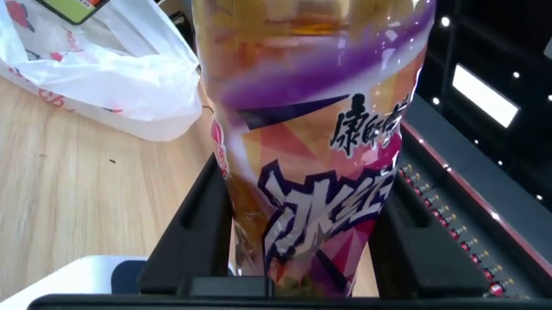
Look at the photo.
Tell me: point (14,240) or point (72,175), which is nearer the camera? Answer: Point (14,240)
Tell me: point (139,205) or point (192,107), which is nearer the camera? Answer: Point (139,205)
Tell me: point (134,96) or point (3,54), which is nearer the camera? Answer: Point (3,54)
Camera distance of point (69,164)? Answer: Approximately 215 millimeters
